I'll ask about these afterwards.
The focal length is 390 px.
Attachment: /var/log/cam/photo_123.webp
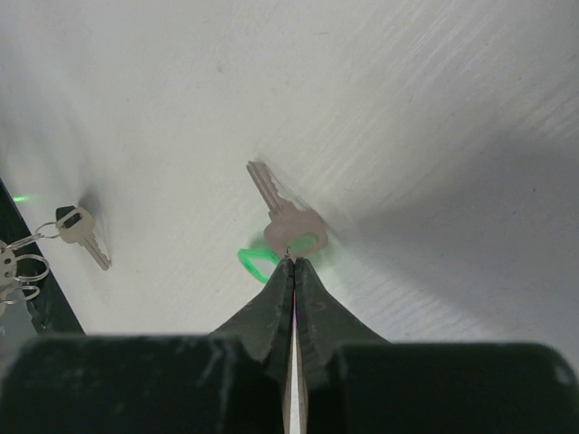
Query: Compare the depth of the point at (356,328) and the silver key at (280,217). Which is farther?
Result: silver key at (280,217)
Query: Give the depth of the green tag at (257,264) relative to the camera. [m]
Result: 0.194
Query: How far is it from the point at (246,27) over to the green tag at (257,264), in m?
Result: 0.108
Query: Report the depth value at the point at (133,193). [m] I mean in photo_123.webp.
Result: 0.258
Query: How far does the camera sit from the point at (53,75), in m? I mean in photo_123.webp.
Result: 0.288
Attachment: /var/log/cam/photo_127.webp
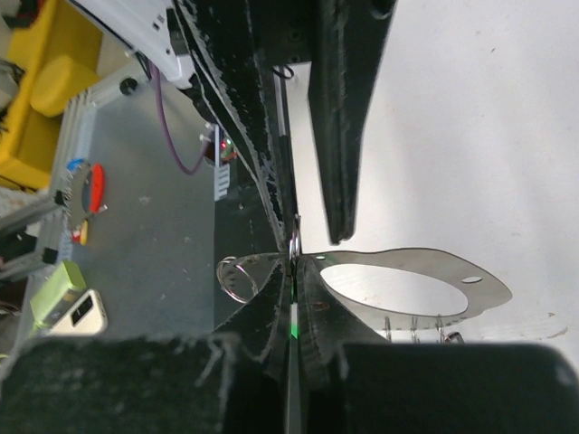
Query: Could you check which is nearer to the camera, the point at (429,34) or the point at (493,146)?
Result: point at (493,146)
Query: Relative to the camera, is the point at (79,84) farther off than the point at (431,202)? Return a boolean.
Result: true
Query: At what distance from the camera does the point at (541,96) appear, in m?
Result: 0.404
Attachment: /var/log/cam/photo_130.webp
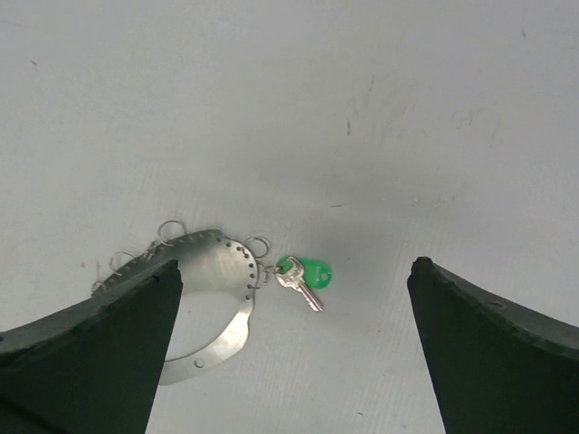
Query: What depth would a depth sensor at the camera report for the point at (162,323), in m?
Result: 0.129
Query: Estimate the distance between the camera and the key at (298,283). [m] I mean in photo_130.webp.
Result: 0.340
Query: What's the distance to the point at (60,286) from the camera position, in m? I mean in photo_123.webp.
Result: 0.380
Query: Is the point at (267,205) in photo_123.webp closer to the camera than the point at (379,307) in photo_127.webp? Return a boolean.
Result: true
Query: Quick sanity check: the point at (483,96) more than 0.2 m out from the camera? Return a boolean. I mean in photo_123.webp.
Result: false
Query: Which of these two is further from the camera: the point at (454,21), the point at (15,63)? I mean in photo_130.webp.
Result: point at (15,63)
